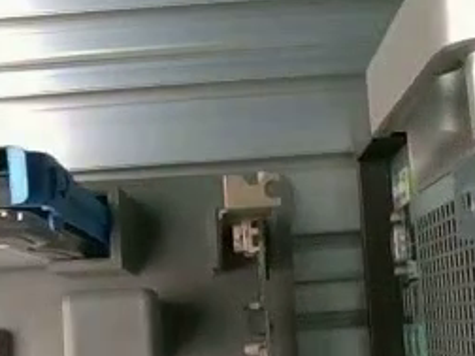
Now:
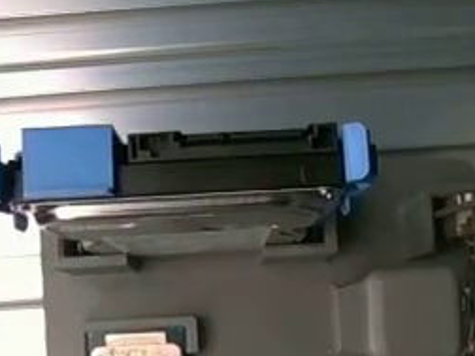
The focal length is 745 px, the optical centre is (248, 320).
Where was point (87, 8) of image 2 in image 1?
out of view
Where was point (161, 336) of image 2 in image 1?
out of view
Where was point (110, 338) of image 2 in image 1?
out of view
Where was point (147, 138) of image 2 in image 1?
out of view
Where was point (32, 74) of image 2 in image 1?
out of view
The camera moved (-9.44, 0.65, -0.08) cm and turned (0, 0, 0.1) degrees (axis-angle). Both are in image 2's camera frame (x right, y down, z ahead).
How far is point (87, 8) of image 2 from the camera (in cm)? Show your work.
Same point in image 1: out of view, so can't triangulate
Depth ~ 36.9 cm
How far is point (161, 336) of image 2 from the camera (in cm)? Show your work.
Same point in image 1: out of view, so can't triangulate
Depth ~ 35.0 cm
